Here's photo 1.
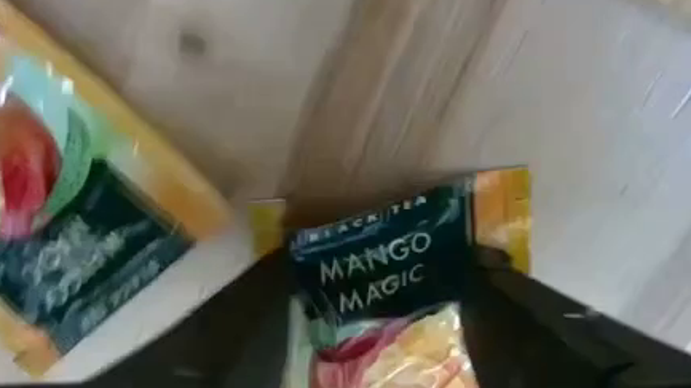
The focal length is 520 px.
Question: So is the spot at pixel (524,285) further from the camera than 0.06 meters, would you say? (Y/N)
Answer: Y.

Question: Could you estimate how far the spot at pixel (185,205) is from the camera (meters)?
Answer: About 0.087 meters.

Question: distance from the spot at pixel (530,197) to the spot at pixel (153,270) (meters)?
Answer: About 0.067 meters.

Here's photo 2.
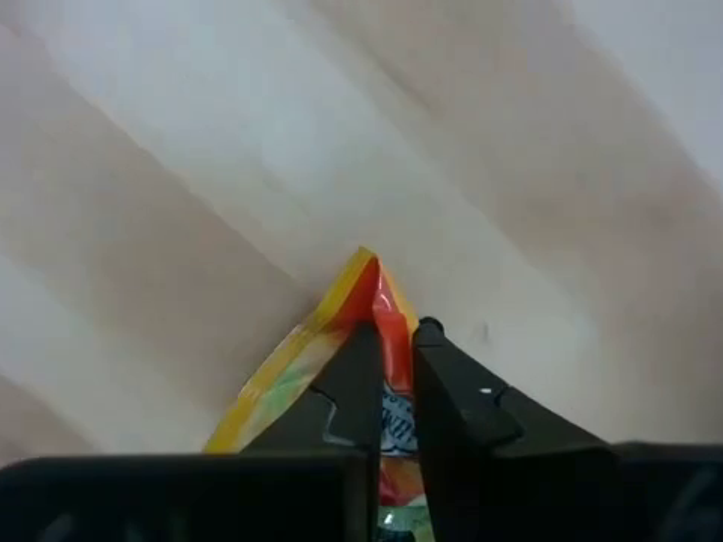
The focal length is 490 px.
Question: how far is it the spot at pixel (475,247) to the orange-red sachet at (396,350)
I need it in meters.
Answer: About 0.036 meters.

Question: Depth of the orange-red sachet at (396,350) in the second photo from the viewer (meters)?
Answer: About 0.103 meters.

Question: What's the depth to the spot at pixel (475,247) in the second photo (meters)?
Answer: About 0.122 meters.

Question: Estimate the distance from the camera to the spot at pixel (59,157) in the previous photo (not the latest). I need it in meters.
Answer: About 0.081 meters.

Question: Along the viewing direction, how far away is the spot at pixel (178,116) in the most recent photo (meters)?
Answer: About 0.111 meters.

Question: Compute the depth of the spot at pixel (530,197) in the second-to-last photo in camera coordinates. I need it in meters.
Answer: About 0.090 meters.

